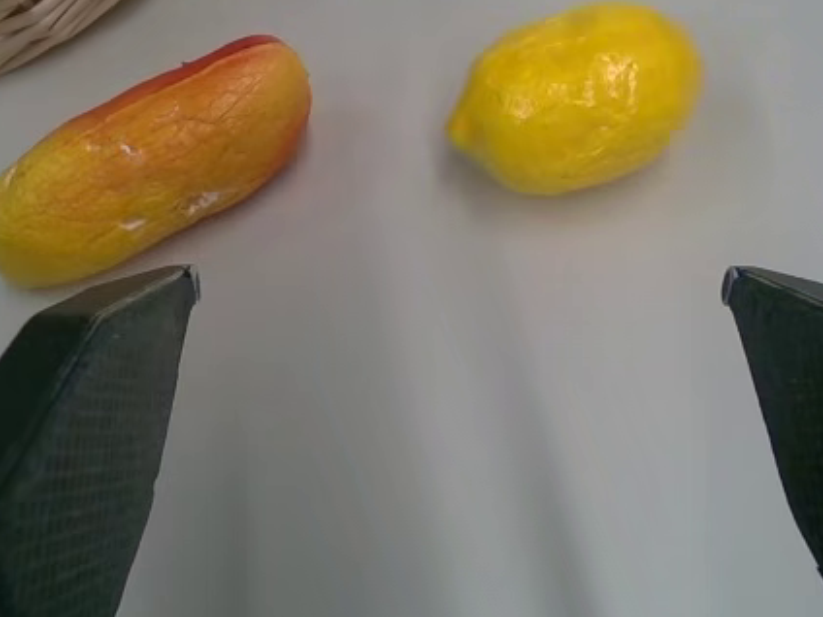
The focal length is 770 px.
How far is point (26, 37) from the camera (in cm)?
28.3
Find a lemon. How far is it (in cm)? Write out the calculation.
Pixel: (577, 97)
Opposite edges: (452, 144), (700, 57)
Apparent size = √((700 - 452)² + (144 - 57)²) = 263 px
Real size ≈ 7.6 cm
Depth = focal length · real size / apparent size = 770 · 7.6 / 263 = 22.3 cm
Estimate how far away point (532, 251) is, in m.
0.240
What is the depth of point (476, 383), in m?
0.221
